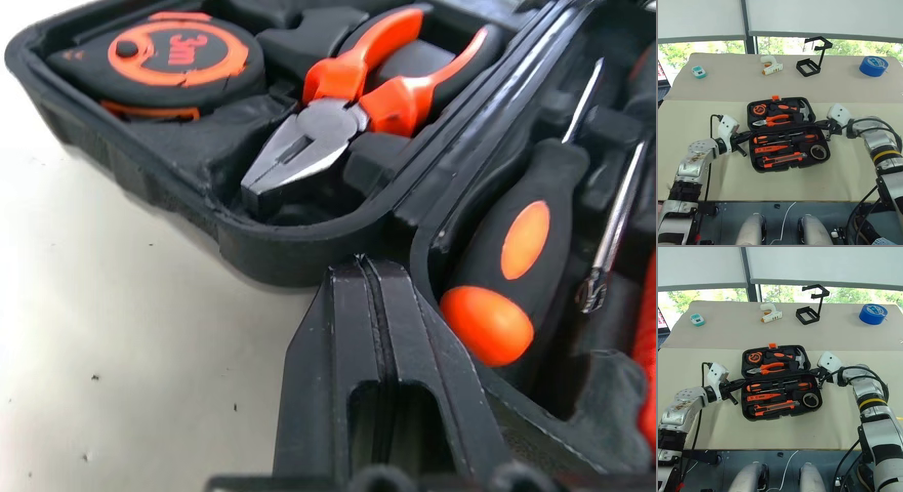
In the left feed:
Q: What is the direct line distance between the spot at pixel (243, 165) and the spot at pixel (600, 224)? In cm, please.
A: 10.6
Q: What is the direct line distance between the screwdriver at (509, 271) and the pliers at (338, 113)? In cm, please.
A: 6.7
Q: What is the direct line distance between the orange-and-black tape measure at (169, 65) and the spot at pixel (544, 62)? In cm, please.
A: 13.5
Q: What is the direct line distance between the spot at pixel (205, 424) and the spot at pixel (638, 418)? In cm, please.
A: 8.8
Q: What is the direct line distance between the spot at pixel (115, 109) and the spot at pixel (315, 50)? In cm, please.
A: 7.1
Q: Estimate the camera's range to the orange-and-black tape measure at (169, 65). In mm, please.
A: 125
